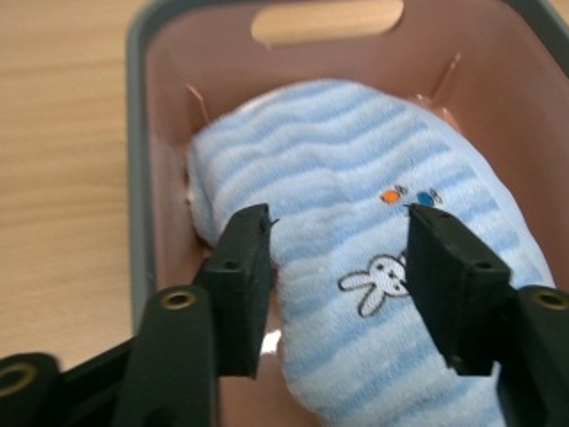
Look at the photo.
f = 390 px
**Question:** What's the camera depth reading for pixel 111,143?
(a) 16 cm
(b) 11 cm
(c) 8 cm
(d) 24 cm
**Answer:** d

**Question:** Estimate the distance between the camera and pixel 27,321.
(a) 19 cm
(b) 9 cm
**Answer:** a

**Question:** How much is the distance from pixel 448,109 to pixel 418,116?
(a) 10 cm
(b) 6 cm
(c) 4 cm
**Answer:** b

**Question:** Of pixel 418,116 and pixel 448,109, which is a longer way from the camera?
(a) pixel 418,116
(b) pixel 448,109
**Answer:** b

**Question:** What's the distance from my viewpoint to pixel 443,114?
(a) 73 cm
(b) 51 cm
(c) 36 cm
(d) 25 cm
**Answer:** d

**Question:** Please tell me the depth of pixel 317,40 as seen from the camera.
(a) 4 cm
(b) 7 cm
(c) 12 cm
(d) 20 cm
**Answer:** d

**Question:** What's the distance to pixel 427,24 from the camera position?
(a) 31 cm
(b) 21 cm
**Answer:** b

